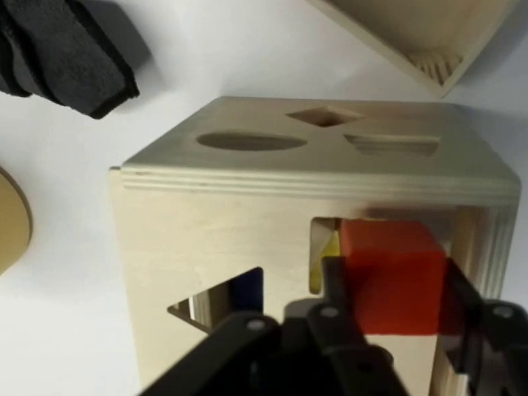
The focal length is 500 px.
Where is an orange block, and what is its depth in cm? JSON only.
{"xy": [394, 256], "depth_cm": 15.6}
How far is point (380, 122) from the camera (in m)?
0.248
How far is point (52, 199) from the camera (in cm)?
34.8
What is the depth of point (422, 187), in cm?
17.6
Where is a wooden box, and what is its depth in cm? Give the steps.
Position in the image: (234, 192)
Opposite edges: (123, 257), (501, 161)
Apparent size = √((501 - 123)² + (257 - 161)²) = 390 px
Real size ≈ 15.4 cm
Depth = focal length × real size / apparent size = 500 × 15.4 / 390 = 19.7 cm
